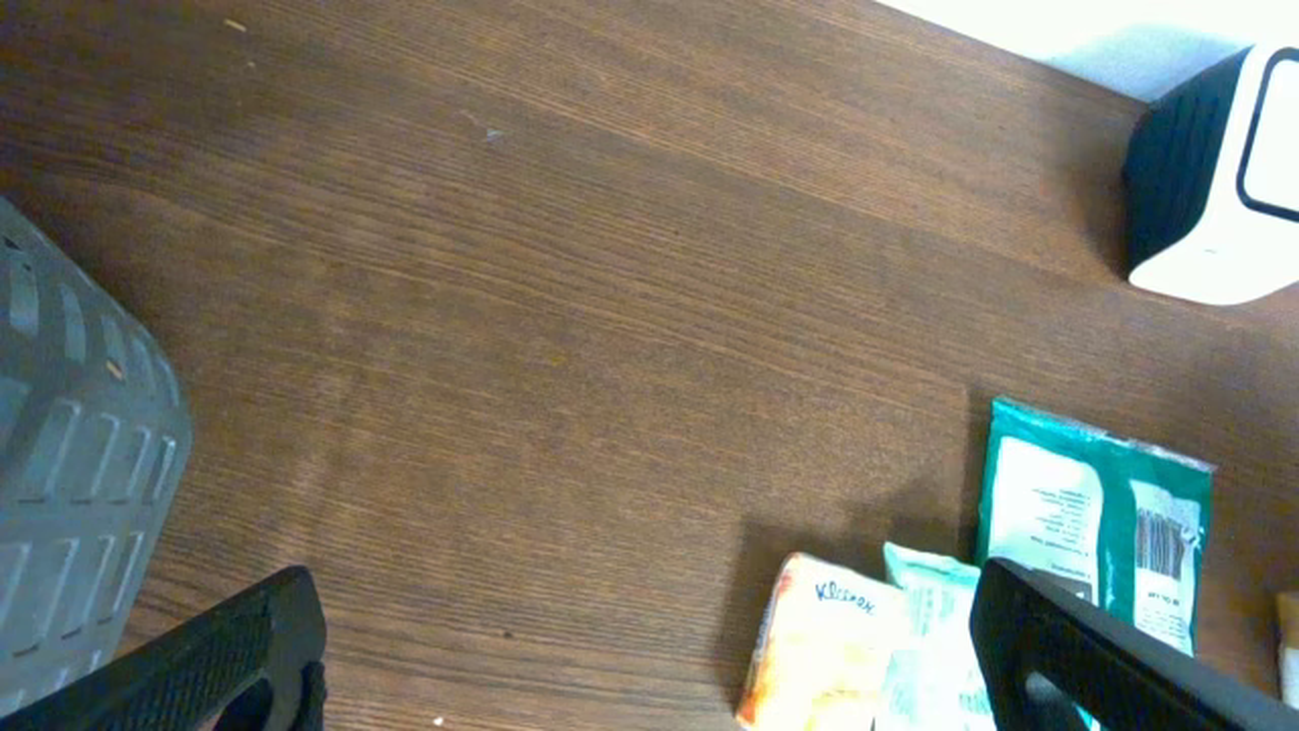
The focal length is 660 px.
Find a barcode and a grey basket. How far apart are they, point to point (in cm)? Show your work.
Barcode: pixel (1161, 545), depth ≈ 34.3 cm
Grey basket: pixel (96, 429), depth ≈ 18.7 cm
Difference in the image plane ≈ 43.4 cm
Depth difference = 34.3 − 18.7 = 15.6 cm
Total distance = √(difference in the image plane² + depth difference²) = √(43.4² + 15.6²) = 46.1 cm
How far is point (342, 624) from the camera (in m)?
0.26
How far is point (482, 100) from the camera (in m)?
0.33
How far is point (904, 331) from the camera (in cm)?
35.7
